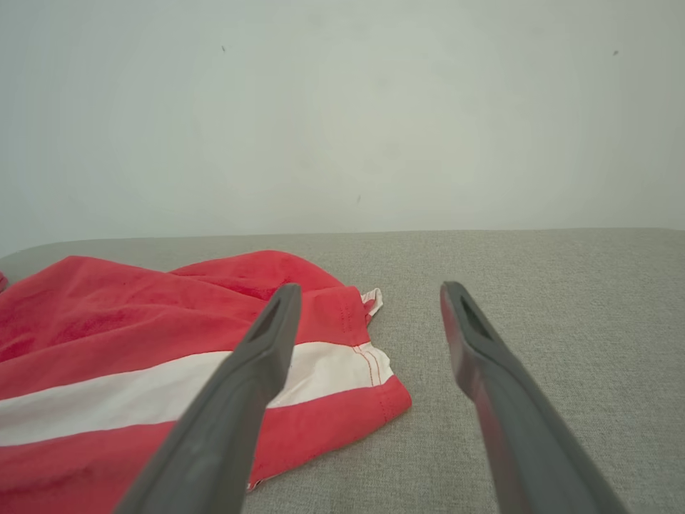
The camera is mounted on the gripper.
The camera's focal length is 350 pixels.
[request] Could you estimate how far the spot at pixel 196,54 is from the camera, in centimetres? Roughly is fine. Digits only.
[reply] 58
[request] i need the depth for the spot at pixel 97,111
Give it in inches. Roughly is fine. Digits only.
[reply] 26
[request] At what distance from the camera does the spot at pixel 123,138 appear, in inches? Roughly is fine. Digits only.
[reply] 26
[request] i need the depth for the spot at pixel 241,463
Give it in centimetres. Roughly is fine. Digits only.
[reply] 7
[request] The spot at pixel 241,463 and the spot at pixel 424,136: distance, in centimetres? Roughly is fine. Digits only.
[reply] 55
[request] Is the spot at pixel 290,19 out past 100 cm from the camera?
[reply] nope
